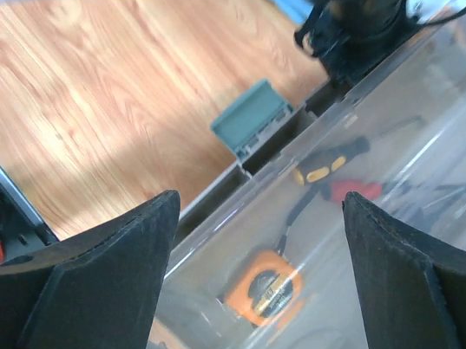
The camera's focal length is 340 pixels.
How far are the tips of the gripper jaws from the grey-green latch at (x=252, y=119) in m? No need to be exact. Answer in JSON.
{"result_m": 0.25}
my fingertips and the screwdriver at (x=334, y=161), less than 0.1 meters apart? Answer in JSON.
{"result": false}
